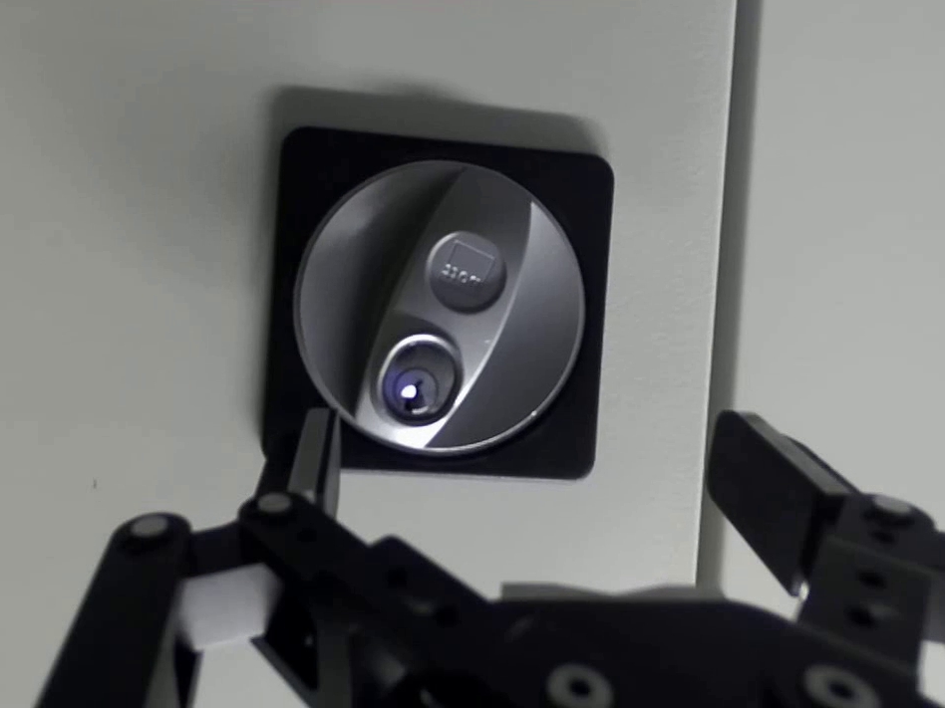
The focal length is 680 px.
If a gripper is opened to exactly fit the round badge and then used on the round handle, would the opening be too wide or too narrow?
too narrow
If you slide a card upward over the picture from the bottom, which of the round badge or the lock disappears sooner?
the lock
